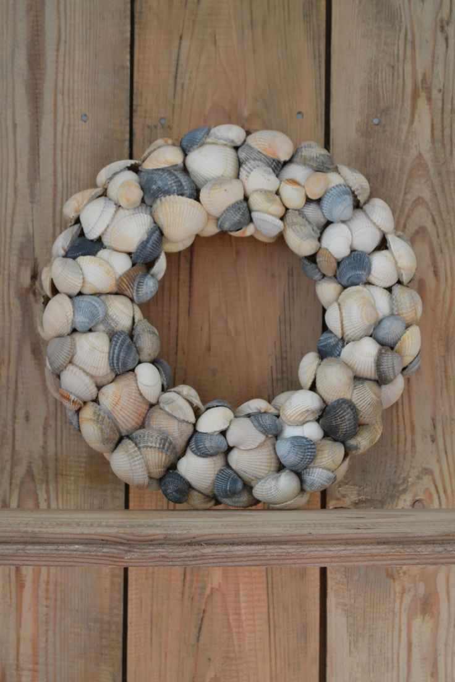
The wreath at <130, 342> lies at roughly 77.3 centimetres from the camera.
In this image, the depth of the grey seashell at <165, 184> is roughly 79.0 centimetres.
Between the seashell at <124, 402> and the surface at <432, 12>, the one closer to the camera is the seashell at <124, 402>.
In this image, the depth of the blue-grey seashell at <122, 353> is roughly 76.7 centimetres.
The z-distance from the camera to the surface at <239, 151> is 81.1 centimetres.
